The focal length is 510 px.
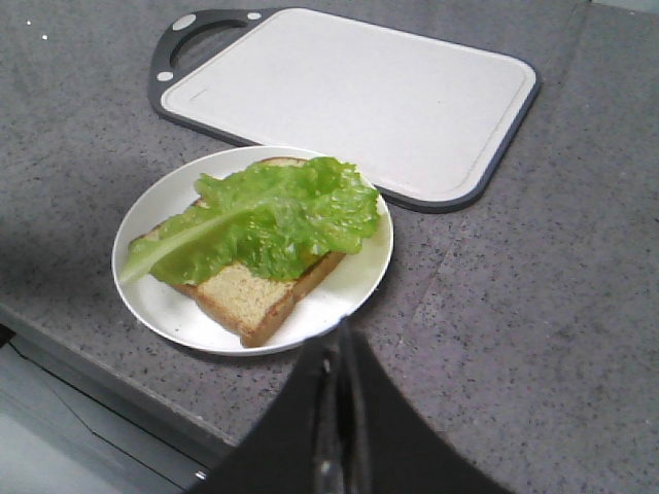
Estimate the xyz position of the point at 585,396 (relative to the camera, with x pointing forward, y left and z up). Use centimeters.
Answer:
(27.9, -14.1, -8.8)

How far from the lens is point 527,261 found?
1.125 ft

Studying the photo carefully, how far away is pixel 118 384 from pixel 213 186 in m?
0.135

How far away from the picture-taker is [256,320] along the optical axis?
29.0 centimetres

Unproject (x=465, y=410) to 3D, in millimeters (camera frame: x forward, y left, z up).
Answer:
(275, -75, -94)

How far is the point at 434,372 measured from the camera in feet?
0.951

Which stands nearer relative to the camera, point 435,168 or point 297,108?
point 435,168

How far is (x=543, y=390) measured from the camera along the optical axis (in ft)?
0.924

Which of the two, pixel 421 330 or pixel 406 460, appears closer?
pixel 406 460

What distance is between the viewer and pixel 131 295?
0.311 m

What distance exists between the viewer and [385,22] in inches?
22.91

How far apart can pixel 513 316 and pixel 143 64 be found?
0.434 metres

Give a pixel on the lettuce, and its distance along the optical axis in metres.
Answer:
(263,218), 0.317 metres

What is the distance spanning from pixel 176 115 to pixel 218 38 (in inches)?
6.00

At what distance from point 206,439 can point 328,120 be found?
27.8 cm

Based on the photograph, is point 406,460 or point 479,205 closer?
point 406,460

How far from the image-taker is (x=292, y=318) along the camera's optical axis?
306 mm

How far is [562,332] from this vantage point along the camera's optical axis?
0.306m
